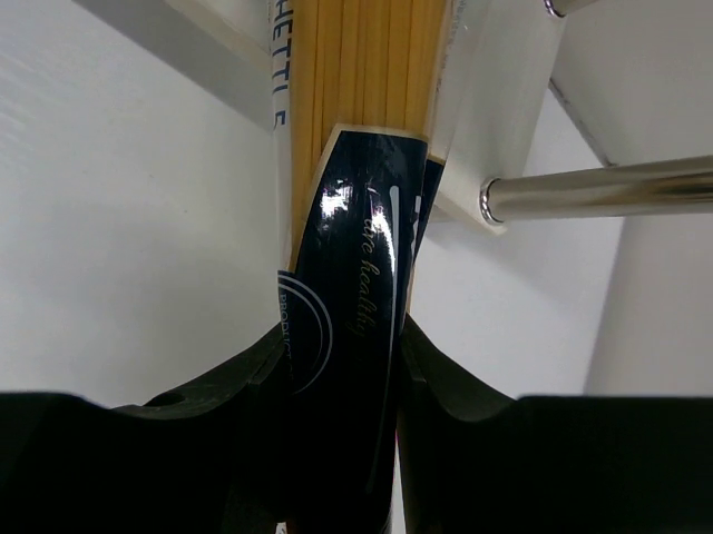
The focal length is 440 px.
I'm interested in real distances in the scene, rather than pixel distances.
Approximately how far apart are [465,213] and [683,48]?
12.08 inches

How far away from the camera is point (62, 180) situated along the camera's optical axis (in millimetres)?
185

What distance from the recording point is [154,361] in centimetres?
21.2

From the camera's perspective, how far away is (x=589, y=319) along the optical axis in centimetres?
50.9

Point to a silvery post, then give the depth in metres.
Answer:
[602, 191], 0.212 metres

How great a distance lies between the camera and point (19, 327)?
0.18m

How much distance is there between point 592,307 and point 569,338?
6.1 centimetres

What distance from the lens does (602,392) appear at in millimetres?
510

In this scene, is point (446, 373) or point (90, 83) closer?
point (446, 373)

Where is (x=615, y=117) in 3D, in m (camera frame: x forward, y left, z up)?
(0.492, -0.283, 0.167)

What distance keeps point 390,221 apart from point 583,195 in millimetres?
161

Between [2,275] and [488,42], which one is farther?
[488,42]

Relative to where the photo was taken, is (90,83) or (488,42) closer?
(90,83)

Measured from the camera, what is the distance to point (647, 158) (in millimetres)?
529

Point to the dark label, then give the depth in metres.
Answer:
(357, 323), 0.100 metres

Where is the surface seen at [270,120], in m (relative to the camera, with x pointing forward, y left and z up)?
(0.245, 0.054, 0.081)

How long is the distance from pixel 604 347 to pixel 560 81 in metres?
0.31

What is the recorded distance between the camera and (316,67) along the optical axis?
0.316ft

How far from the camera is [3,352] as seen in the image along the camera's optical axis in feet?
0.57
